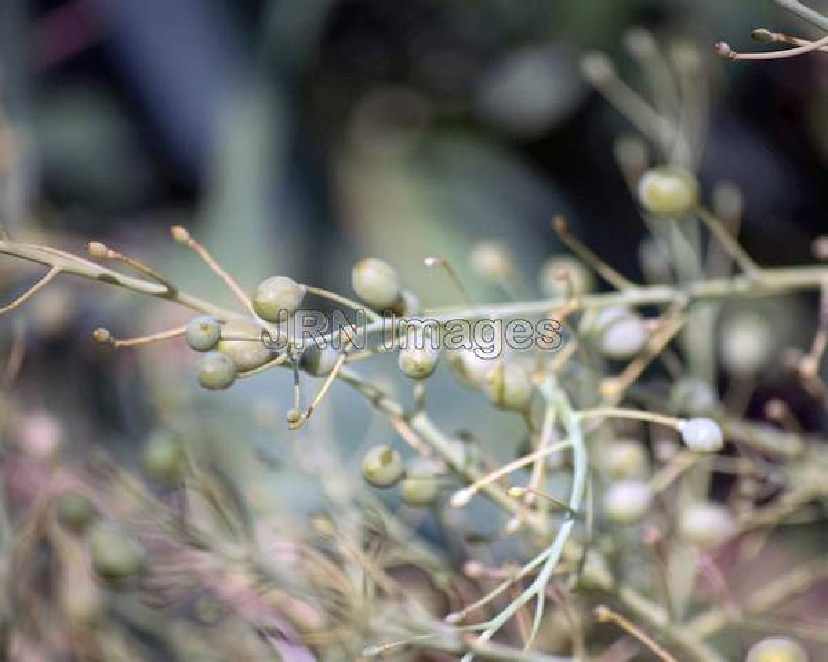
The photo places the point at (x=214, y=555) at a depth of 21.7 cm.
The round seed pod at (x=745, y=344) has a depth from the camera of 25.5 cm.
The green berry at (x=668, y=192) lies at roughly 21.0 cm from the camera.
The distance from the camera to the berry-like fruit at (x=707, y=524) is 21.6 cm.
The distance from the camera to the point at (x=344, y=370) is 18.6 cm.
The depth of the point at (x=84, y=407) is 31.7 cm.
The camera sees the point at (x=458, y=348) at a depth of 19.9 cm.
